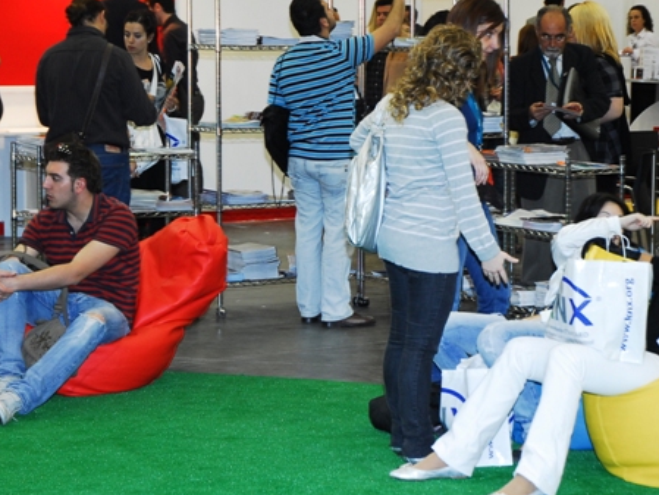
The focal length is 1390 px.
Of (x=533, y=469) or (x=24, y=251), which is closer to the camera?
(x=533, y=469)

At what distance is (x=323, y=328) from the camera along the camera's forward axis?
6.99 meters

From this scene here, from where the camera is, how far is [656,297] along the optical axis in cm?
445

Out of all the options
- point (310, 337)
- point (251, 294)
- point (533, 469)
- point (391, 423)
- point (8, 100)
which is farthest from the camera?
point (8, 100)

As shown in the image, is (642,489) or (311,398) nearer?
(642,489)

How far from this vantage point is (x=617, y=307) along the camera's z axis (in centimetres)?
415

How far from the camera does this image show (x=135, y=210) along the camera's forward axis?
716 centimetres

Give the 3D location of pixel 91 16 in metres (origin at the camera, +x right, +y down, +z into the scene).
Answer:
(-1.20, -1.16, 6.98)

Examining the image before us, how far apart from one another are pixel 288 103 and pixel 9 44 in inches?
186

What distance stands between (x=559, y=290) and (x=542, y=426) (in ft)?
1.46

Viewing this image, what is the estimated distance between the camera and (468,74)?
4350 millimetres

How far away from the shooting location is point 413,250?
171 inches

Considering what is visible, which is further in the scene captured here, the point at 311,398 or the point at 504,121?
the point at 504,121

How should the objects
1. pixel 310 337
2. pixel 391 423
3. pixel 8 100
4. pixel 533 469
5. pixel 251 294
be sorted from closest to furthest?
pixel 533 469 < pixel 391 423 < pixel 310 337 < pixel 251 294 < pixel 8 100

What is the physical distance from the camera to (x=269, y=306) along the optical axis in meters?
7.63

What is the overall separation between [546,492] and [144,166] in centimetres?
391

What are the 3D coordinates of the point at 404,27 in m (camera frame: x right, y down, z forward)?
(0.48, -1.40, 8.80)

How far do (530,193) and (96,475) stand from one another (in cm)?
335

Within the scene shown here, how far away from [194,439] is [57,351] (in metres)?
0.71

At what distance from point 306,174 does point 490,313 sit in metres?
1.44

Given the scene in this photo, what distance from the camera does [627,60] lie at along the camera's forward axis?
44.6ft

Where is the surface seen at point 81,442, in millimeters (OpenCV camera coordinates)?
(-869, 684, 4914)

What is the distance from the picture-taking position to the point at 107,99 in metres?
6.75
